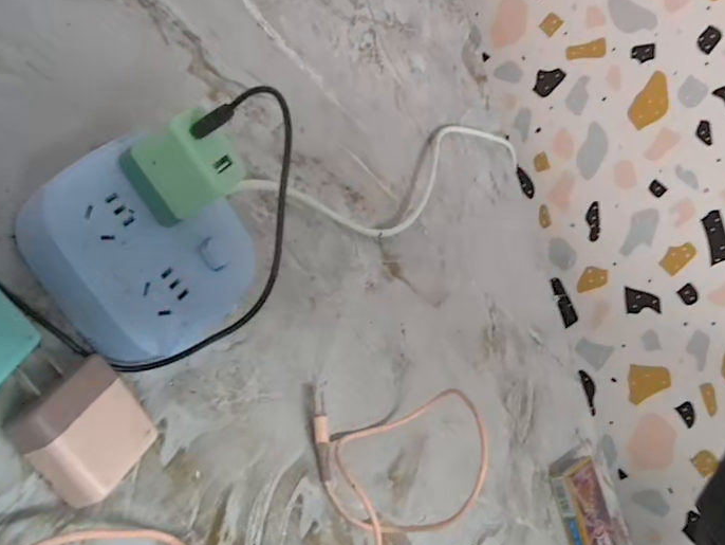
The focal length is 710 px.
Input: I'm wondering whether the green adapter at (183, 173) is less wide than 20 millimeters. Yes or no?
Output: No.
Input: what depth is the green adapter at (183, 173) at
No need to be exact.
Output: About 0.33 meters.
